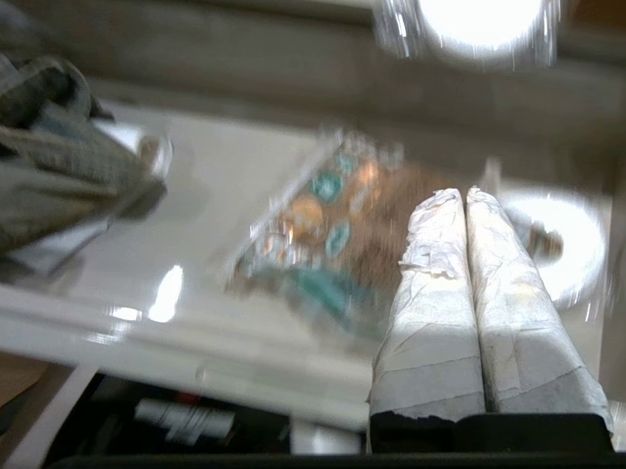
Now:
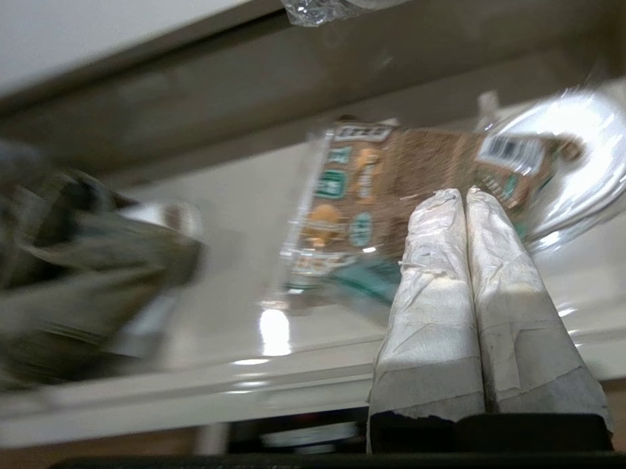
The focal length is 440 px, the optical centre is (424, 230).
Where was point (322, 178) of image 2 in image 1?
[320, 177]
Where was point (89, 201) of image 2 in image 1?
[67, 96]
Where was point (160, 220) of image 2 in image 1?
[135, 147]
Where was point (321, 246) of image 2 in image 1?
[292, 240]
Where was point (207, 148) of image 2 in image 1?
[209, 96]
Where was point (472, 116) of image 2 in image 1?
[476, 174]
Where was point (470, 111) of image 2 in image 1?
[474, 169]
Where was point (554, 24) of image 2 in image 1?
[573, 131]
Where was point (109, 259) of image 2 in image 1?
[62, 163]
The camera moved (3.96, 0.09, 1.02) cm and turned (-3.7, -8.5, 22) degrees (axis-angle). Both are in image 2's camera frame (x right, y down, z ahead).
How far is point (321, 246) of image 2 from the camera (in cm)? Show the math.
In image 1: (292, 240)
Lens distortion: small
Without the rotation = (292, 240) rotated by (3.7, 8.5, -22) degrees = (367, 247)
Shift in x = 367 − 321 = 46 px
Pixels from centre = 367 − 424 = -57 px
Depth = (focal length × move right − pixels from centre × move ahead) ÷ shift = (440 × 3.96 − (-57) × 1.02) ÷ 46 = (1742.4 − (-58.14)) ÷ 46 = 1800.54 ÷ 46 = 39.1 cm
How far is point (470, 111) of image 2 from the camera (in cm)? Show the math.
In image 1: (474, 169)
Lens distortion: small
Without the rotation = (474, 169) rotated by (3.7, 8.5, -22) degrees = (508, 111)
Shift in x = 508 − 470 = 38 px
Pixels from centre = 508 − 424 = 84 px
Depth = (focal length × move right − pixels from centre × move ahead) ÷ shift = (440 × 3.96 − 84 × 1.02) ÷ 38 = (1742.4 − 85.68) ÷ 38 = 1656.72 ÷ 38 = 43.6 cm
